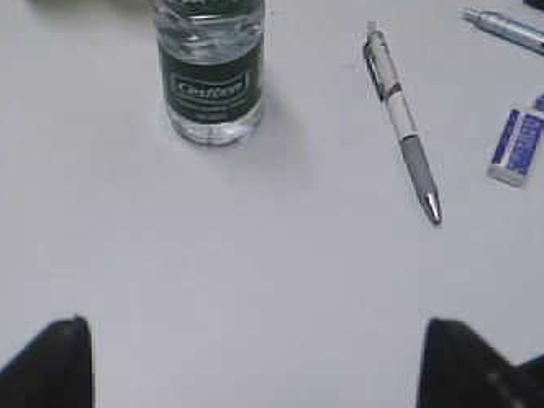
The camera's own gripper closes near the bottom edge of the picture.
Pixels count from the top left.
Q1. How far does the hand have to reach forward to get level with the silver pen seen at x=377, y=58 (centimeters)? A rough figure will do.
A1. 39 cm

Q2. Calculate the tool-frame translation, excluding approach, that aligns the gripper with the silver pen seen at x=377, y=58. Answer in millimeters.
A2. right by 84 mm, then down by 47 mm

